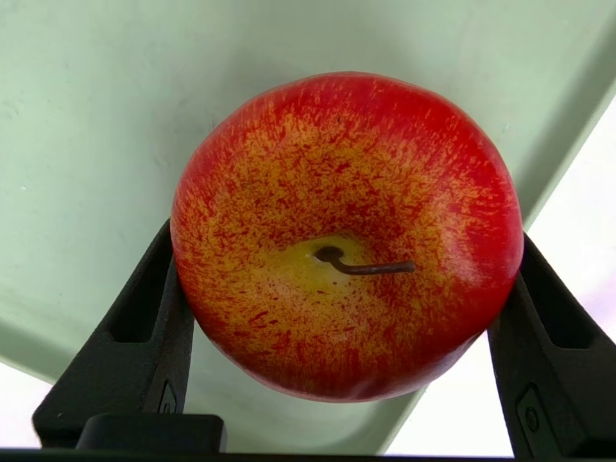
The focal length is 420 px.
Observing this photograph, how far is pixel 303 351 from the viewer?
8.3 centimetres

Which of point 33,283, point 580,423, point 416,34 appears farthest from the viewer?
point 33,283

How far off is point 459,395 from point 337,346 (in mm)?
113

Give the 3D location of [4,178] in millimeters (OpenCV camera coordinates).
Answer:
(-114, -20, 152)

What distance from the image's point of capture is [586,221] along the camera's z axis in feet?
0.50

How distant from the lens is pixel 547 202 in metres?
0.15

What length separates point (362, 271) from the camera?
80 mm

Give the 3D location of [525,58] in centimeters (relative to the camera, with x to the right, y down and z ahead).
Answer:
(7.2, -5.7, 13.8)

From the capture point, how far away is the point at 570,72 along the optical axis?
139 millimetres

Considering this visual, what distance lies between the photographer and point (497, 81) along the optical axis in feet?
0.46

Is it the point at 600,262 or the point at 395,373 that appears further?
the point at 600,262

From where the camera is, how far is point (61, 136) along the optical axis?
148 millimetres

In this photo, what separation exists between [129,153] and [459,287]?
12.3 centimetres

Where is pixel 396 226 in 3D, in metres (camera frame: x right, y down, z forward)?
(0.017, -0.001, 0.079)

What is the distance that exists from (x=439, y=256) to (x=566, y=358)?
2.7 centimetres

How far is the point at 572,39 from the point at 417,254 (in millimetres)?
109

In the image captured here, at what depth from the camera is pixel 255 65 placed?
14.0 cm

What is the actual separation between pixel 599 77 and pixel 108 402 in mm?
166

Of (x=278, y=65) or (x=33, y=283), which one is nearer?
(x=278, y=65)

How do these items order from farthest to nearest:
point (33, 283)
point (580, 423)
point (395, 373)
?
point (33, 283)
point (395, 373)
point (580, 423)

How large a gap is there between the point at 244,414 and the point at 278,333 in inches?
4.26

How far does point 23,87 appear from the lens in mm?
144

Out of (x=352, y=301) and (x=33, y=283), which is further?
(x=33, y=283)
